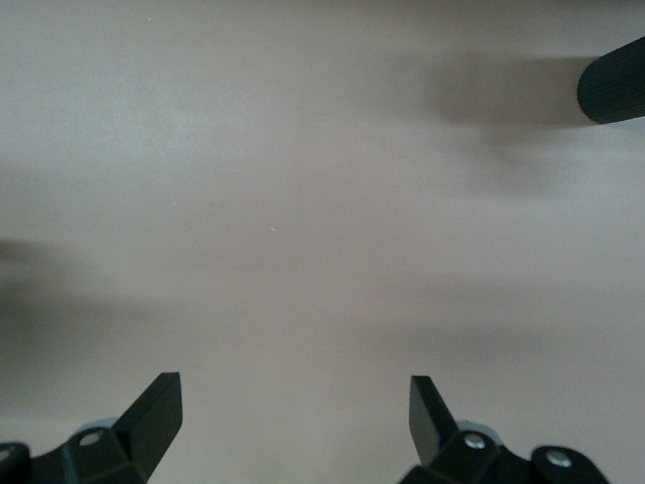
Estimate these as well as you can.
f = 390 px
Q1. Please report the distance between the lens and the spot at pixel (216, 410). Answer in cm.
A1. 62.0 centimeters

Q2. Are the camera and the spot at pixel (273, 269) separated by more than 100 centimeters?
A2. No

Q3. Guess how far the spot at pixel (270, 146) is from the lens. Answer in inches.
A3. 22.2 inches

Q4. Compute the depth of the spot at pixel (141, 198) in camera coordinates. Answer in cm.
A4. 57.0 centimeters

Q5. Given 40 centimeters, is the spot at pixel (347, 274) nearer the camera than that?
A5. No

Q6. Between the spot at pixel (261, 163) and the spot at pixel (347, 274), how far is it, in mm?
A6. 207 millimeters

